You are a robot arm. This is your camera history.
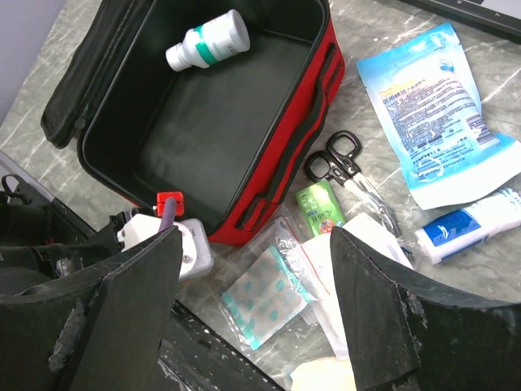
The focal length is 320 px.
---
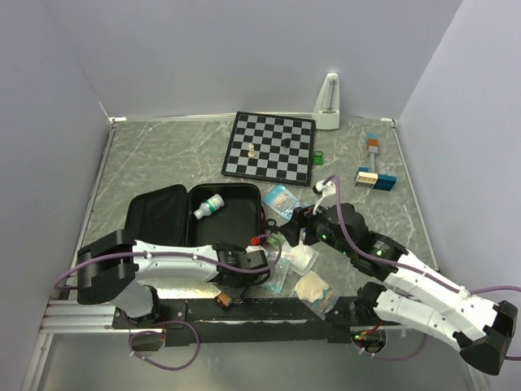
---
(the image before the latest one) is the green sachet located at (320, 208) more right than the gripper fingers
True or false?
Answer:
true
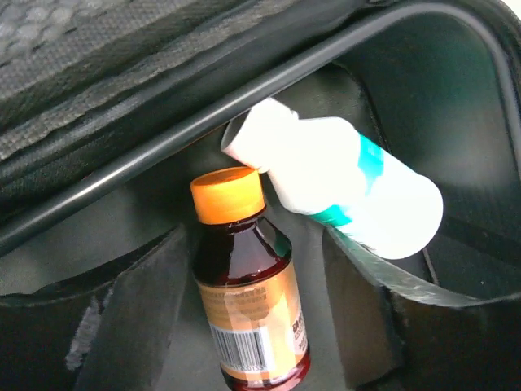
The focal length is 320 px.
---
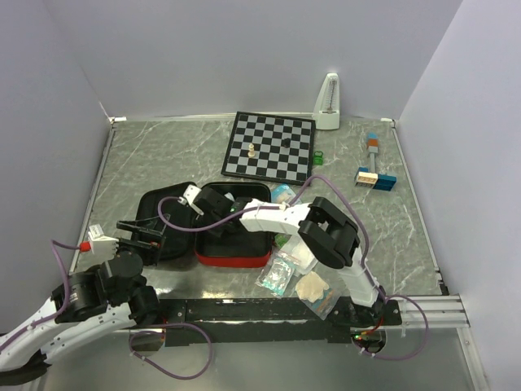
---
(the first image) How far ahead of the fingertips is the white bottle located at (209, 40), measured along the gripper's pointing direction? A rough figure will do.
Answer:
I'd say 287mm.
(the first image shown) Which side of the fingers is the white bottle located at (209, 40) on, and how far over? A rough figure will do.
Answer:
Close to 64mm left.
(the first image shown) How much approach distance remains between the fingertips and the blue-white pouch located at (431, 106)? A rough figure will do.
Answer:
175mm from the fingertips.
